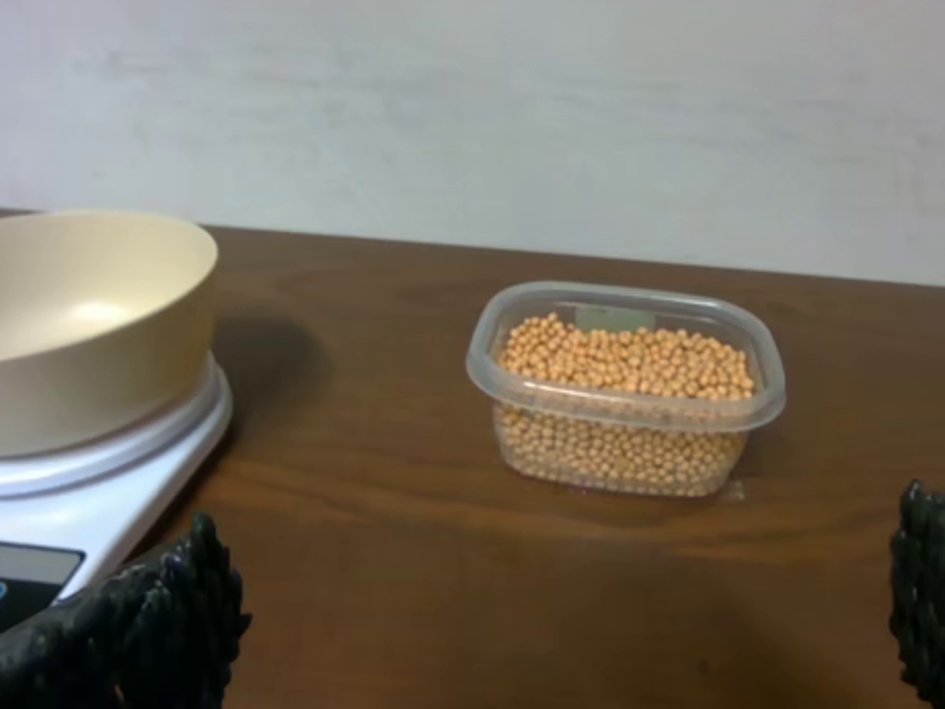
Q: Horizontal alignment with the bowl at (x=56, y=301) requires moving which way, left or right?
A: left
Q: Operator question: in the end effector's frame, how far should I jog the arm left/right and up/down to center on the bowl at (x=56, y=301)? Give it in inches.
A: left 11.2 inches, then down 2.7 inches
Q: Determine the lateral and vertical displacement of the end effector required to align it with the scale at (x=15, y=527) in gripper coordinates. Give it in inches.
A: left 9.0 inches, then down 4.7 inches
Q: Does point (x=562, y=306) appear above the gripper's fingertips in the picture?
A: yes
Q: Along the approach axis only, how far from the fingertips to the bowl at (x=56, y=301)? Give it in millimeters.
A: 281 millimeters
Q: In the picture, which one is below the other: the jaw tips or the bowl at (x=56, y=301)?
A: the jaw tips
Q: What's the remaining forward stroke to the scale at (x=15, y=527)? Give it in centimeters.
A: 14.9 centimeters
